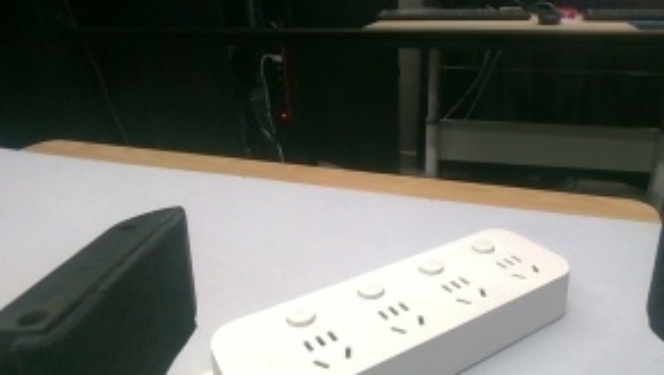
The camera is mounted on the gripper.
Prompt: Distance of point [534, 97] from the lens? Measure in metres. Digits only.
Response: 2.107

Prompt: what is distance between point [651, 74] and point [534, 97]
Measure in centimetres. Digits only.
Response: 44.7

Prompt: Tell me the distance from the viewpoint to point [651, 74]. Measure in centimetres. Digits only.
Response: 186.8

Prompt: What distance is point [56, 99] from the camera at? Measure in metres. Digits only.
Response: 1.376

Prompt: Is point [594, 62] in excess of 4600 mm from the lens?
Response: no

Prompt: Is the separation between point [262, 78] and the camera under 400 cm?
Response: yes

